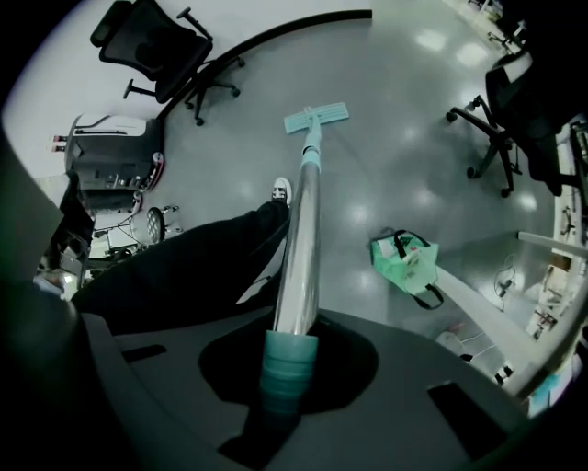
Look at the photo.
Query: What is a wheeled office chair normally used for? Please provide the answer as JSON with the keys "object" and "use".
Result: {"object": "wheeled office chair", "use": "sitting at a desk or workstation"}
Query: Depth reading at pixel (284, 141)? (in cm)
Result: 73.6
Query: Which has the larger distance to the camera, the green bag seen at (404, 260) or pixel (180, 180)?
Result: pixel (180, 180)
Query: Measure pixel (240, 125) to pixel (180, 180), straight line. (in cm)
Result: 77.7
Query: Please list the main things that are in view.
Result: Pole with teal head, office chairs, green bag, person's leg, shoe
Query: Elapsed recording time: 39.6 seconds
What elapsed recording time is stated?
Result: 39.6 seconds
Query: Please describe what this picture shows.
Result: The picture shows a wide-angle view of an indoor workspace with a grey floor, in which a long pole with a flat teal head extends across the scene near black office chairs, a green bag and a person's leg.
